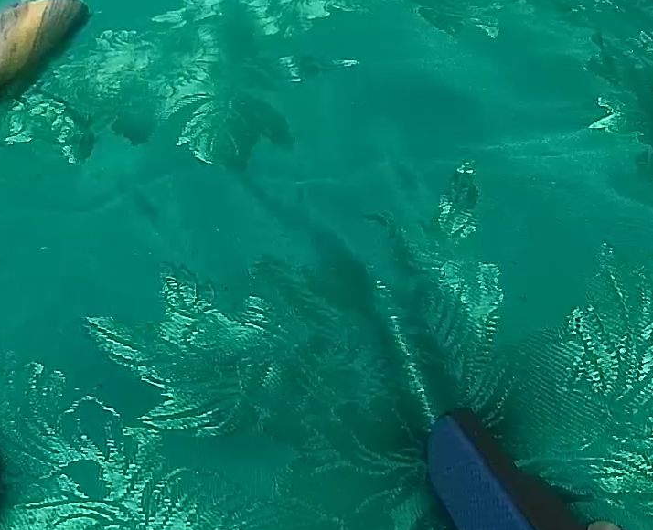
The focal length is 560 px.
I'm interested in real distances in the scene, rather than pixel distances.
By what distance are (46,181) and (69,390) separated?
0.245 feet

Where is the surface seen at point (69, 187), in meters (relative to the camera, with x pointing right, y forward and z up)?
(-0.072, 0.147, 0.022)

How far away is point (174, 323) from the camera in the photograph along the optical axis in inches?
4.51

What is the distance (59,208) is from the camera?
14.0 centimetres

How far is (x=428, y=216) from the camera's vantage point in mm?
128

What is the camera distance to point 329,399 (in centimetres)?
10.4

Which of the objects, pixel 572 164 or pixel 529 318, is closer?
pixel 529 318

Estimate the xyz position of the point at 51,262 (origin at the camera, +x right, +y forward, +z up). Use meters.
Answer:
(-0.067, 0.126, 0.001)

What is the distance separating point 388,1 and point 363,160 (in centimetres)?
10.3

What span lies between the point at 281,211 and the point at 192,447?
6.0 cm

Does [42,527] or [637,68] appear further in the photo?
[637,68]

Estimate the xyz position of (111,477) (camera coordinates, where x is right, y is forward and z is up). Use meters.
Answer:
(-0.038, 0.093, -0.040)

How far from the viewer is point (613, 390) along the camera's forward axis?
97 millimetres

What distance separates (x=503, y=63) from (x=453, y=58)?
17 millimetres

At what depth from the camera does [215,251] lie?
127 mm

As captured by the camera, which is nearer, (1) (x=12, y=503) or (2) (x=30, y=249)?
(1) (x=12, y=503)

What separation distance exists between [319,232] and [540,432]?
6.5cm

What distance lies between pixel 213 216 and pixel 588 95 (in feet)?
0.391

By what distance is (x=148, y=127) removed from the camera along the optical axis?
6.39 inches

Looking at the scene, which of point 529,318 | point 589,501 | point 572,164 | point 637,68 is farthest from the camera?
point 637,68

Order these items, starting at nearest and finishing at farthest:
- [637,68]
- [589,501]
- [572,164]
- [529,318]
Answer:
[589,501]
[529,318]
[572,164]
[637,68]

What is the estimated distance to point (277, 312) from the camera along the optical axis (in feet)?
0.380

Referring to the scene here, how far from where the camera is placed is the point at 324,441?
0.325ft
